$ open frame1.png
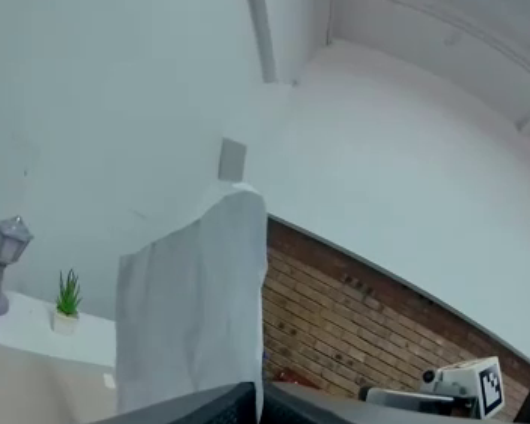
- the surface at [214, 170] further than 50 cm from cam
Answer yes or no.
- Yes.
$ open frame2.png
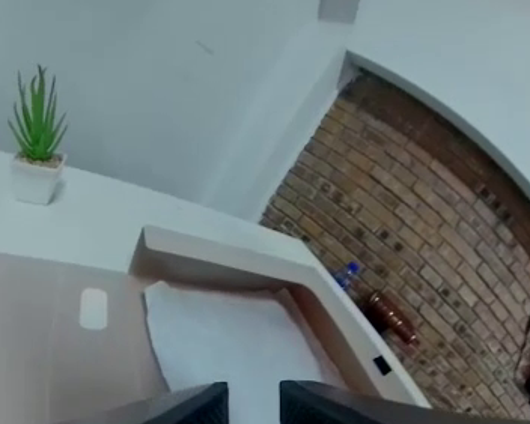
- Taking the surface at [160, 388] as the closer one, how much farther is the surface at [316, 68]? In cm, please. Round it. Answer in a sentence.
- Compared with the surface at [160, 388], the surface at [316, 68] is farther from the lens by 69 cm.
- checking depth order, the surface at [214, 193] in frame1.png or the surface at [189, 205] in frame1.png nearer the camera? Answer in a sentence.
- The nearer to the camera, of the surface at [214, 193] in frame1.png and the surface at [189, 205] in frame1.png, is the surface at [189, 205] in frame1.png.
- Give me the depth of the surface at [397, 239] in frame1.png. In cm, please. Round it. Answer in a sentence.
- Seen from the camera, the surface at [397, 239] in frame1.png lies at a depth of 106 cm.
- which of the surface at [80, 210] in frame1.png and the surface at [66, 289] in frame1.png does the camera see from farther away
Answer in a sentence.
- Out of the surface at [80, 210] in frame1.png and the surface at [66, 289] in frame1.png, the one further from the camera is the surface at [80, 210] in frame1.png.
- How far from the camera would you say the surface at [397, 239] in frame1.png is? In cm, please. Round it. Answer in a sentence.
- The surface at [397, 239] in frame1.png sits 106 cm from the camera.
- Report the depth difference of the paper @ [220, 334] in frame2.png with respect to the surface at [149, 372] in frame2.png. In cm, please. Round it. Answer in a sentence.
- The depth of the paper @ [220, 334] in frame2.png exceeds that of the surface at [149, 372] in frame2.png by 6 cm.
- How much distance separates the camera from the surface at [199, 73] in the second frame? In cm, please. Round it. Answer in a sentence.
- The estimated depth of the surface at [199, 73] in the second frame from the camera is 59 cm.
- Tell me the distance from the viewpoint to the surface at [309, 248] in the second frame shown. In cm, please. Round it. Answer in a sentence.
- The camera sees the surface at [309, 248] in the second frame shown at a depth of 98 cm.
